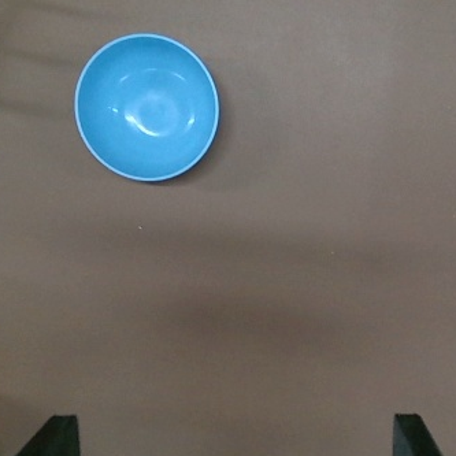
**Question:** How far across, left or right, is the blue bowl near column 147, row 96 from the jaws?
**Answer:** left: 11.4 cm

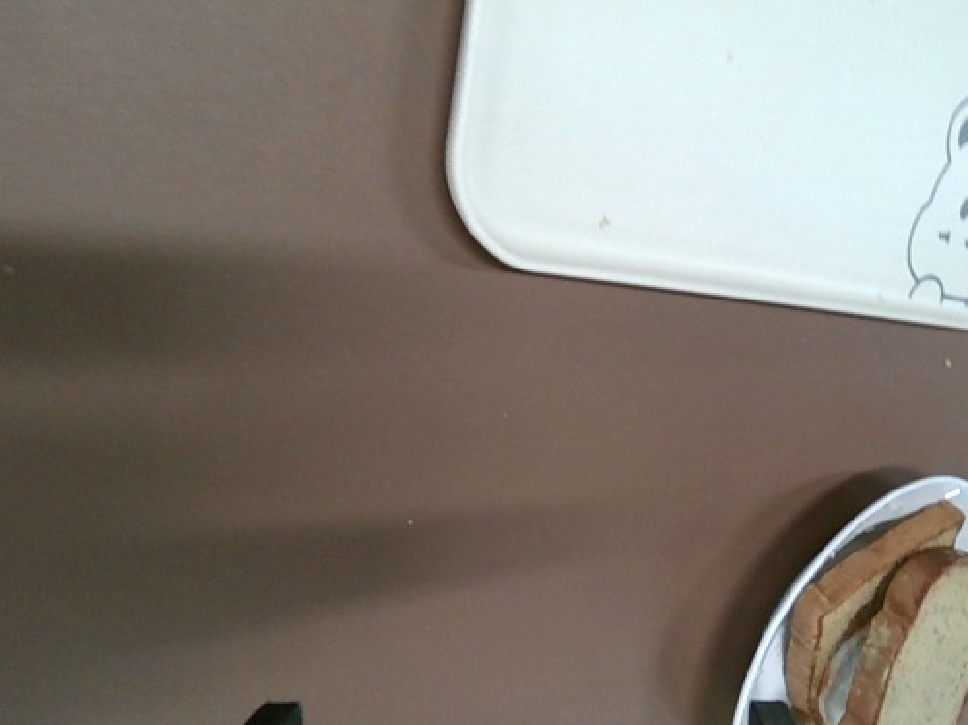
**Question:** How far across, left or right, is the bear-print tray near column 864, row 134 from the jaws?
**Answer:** right: 13.6 cm

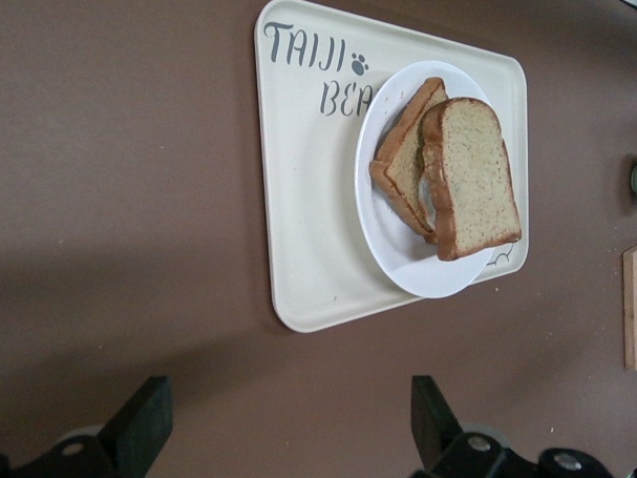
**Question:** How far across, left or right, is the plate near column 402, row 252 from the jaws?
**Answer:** right: 9.3 cm

